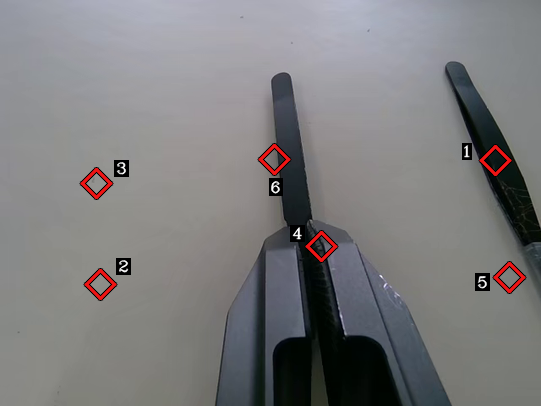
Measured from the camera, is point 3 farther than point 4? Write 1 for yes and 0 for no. 1
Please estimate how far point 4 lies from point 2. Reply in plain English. The segment joining point 4 and point 2 has a length of 6.7 cm.
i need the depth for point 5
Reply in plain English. The distance between the lens and point 5 is 9.9 cm.
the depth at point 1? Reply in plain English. The depth of point 1 is 11.8 cm.
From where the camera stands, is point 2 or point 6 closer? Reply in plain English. Between point 2 and point 6, the one more in the foreground is point 2.
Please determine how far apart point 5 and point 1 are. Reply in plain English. A string stretched from point 5 to point 1 would measure 4.3 cm.
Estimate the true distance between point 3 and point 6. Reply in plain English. Point 6 lies at a distance from point 3 of about 6.4 cm.
